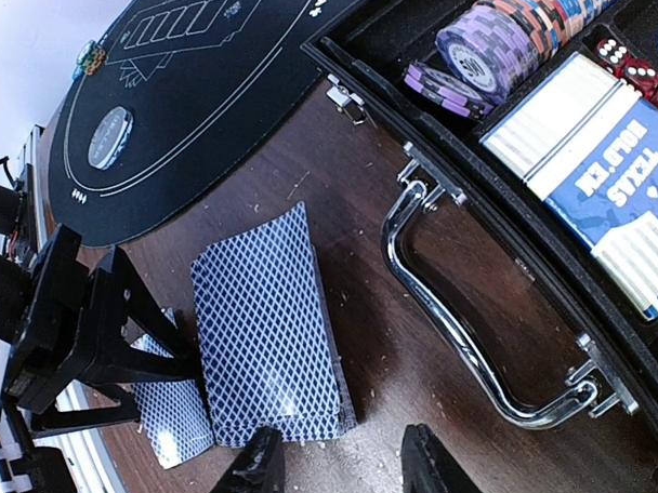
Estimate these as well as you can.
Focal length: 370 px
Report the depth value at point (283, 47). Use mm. 221 mm
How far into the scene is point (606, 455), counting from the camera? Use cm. 9.8 cm
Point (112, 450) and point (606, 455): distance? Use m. 0.301 m
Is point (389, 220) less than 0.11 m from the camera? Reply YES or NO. NO
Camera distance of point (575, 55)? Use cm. 11.5 cm
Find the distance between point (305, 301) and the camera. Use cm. 14.1 cm
